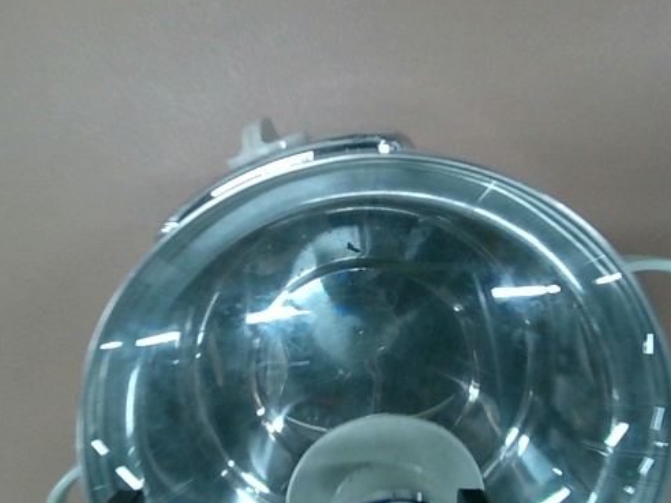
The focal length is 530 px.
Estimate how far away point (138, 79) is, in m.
0.304
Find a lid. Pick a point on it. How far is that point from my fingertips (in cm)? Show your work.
Where the fingertips would meet: at (302, 501), depth ≈ 16.4 cm
Lid: at (353, 278), depth ≈ 27.5 cm
Ahead = object depth - fingertip depth = 27.5 - 16.4 = 11.1 cm
Right of the fingertips ≈ 2.0 cm
Down from the fingertips ≈ -7.4 cm
Straight-line distance = √(ahead² + right² + down²) = √(11.1² + 2.0² + (-7.4)²) = 13.5 cm
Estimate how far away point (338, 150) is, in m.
0.191
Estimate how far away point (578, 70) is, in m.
0.304
